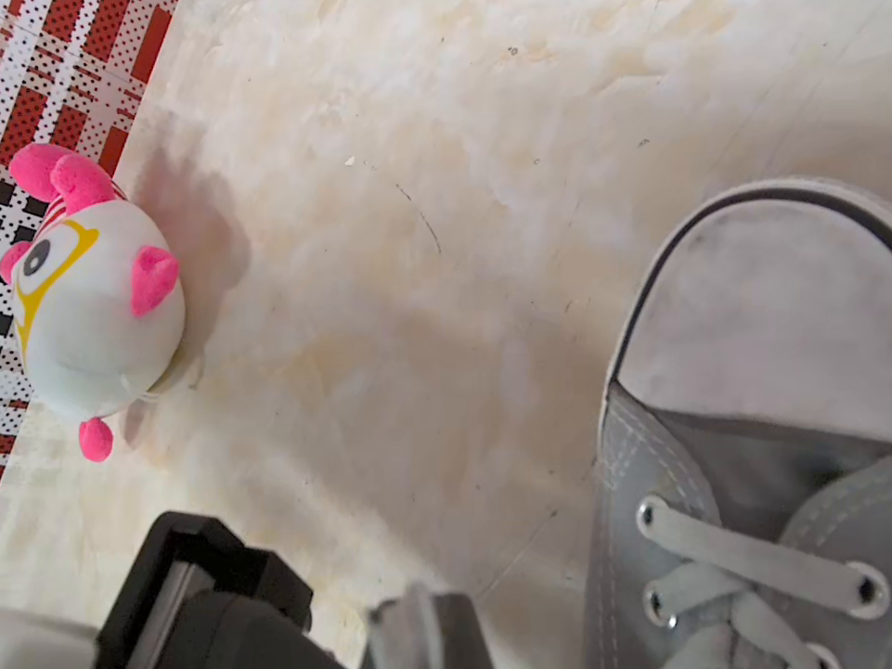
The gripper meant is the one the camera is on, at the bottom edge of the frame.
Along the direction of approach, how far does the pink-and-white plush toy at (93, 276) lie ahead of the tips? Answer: around 245 millimeters
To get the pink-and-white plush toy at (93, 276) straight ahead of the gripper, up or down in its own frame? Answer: down
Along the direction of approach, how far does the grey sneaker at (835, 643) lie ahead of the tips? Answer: around 14 millimeters
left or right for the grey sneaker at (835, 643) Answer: right
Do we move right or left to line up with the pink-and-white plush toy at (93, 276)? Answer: left
